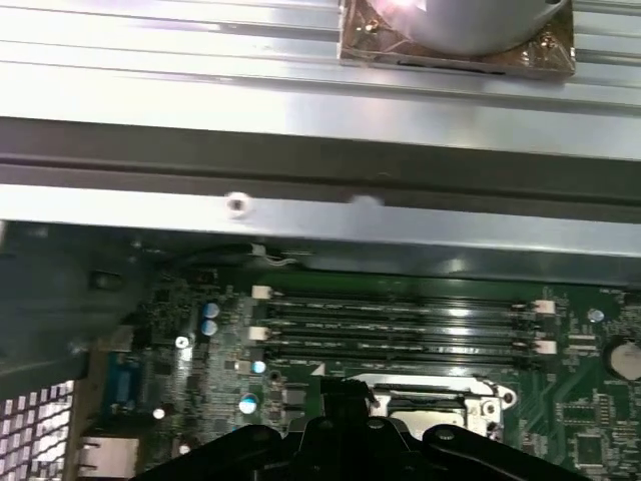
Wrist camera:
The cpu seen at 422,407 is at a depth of 21cm.
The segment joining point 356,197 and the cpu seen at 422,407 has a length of 17cm.
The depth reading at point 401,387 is 21cm.
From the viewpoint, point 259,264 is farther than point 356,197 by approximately 14cm.
